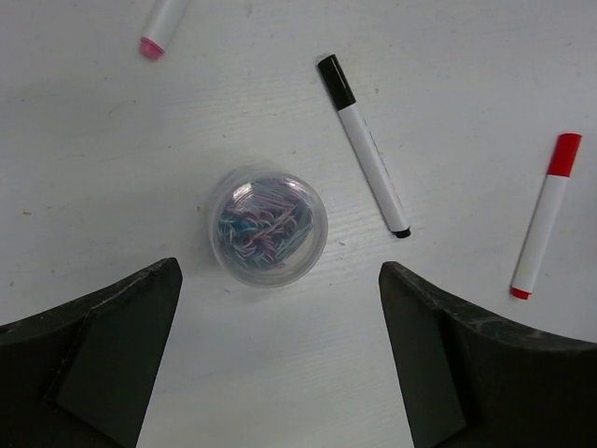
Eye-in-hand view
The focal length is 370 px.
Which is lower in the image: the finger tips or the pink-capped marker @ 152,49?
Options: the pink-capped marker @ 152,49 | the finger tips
the finger tips
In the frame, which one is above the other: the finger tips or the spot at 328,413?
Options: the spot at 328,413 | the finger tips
the finger tips
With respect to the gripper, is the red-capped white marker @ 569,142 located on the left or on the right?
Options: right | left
right
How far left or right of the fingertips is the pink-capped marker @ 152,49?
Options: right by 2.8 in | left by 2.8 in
left by 2.8 in
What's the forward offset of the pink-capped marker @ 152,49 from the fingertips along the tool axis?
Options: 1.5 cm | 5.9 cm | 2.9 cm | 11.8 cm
11.8 cm
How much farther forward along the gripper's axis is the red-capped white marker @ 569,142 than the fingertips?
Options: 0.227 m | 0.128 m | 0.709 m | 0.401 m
0.128 m
